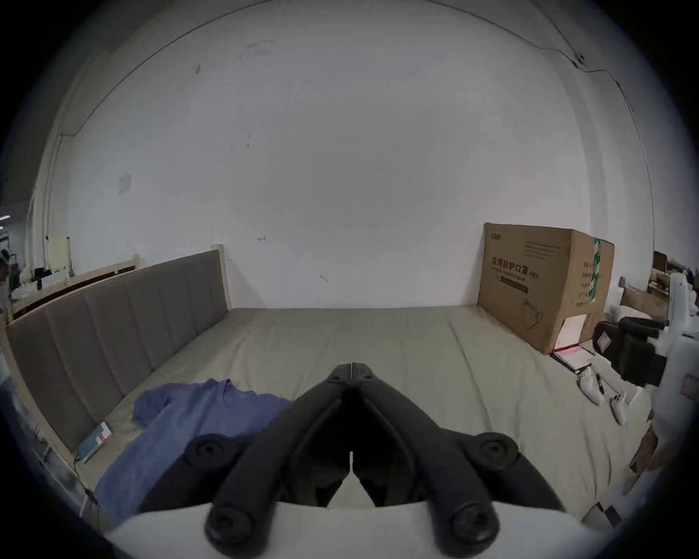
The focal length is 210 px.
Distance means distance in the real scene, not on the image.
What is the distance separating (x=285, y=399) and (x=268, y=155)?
110.7 centimetres

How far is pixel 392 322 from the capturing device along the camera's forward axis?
36.97 inches

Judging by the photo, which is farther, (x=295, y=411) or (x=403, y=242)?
(x=403, y=242)

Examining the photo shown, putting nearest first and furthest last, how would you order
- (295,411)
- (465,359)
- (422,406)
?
1. (295,411)
2. (422,406)
3. (465,359)

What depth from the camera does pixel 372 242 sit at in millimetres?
1045

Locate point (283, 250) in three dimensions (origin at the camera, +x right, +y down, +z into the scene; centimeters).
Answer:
(-35.3, -16.1, 105.4)

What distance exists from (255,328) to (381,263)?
69.9 centimetres

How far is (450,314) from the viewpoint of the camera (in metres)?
0.994

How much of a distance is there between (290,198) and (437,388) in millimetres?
1035

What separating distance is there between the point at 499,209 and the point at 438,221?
43.8 centimetres

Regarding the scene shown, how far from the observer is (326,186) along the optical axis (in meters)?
0.973

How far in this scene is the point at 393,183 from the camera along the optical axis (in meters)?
0.968

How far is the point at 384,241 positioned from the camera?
3.425ft

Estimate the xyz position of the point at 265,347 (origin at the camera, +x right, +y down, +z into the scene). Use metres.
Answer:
(-0.317, 0.255, 0.718)

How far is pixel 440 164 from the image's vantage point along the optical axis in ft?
3.056

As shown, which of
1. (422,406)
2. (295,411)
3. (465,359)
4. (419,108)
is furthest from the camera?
(419,108)

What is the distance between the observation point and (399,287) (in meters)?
1.100

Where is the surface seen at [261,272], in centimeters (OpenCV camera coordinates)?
(-48.7, -4.3, 108.2)

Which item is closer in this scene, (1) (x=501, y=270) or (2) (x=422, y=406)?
(2) (x=422, y=406)

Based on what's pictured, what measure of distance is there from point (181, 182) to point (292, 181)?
783 mm

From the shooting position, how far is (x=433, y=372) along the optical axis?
0.573 m

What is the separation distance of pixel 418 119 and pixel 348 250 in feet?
2.731

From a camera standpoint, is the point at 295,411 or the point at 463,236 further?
the point at 463,236
